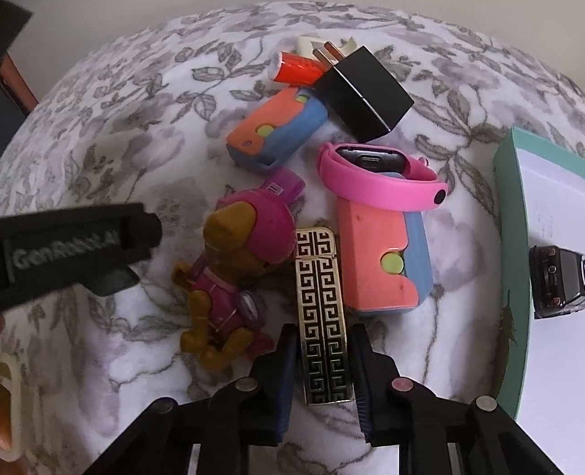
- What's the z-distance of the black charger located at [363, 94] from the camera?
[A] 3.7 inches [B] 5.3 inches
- [B] 5.3 inches
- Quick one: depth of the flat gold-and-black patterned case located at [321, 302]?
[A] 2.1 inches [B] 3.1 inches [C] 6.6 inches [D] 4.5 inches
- [D] 4.5 inches
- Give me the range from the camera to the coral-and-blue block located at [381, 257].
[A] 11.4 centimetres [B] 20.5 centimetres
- [A] 11.4 centimetres
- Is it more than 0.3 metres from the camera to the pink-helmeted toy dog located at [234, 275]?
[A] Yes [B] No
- [B] No
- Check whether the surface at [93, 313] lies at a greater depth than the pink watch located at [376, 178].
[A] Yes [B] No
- [A] Yes
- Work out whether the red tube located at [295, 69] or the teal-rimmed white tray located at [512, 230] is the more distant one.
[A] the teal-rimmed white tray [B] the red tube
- [B] the red tube
